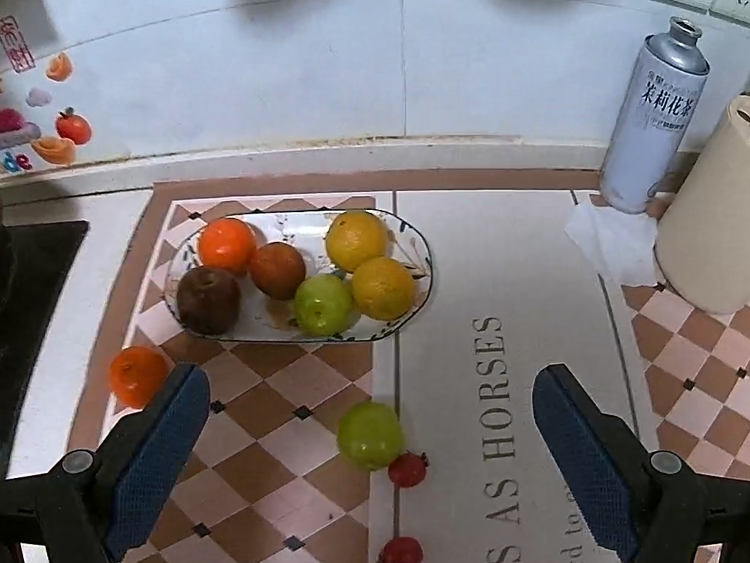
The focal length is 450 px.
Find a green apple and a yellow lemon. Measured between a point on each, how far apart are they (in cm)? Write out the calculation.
Green apple: pixel (321, 298), depth ≈ 38.5 cm
Yellow lemon: pixel (382, 285), depth ≈ 39.0 cm
Offset across the image ≈ 5.3 cm
Depth offset = 39.0 - 38.5 = 0.5 cm
Distance = √(offset across the image² + depth offset²) = √(5.3² + 0.5²) = 5.3 cm
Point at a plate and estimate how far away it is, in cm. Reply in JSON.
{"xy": [265, 321], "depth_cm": 43.2}
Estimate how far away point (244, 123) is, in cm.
51.8
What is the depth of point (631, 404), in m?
0.358
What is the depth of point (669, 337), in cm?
39.4
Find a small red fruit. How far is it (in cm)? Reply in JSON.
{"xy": [402, 553], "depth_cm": 28.1}
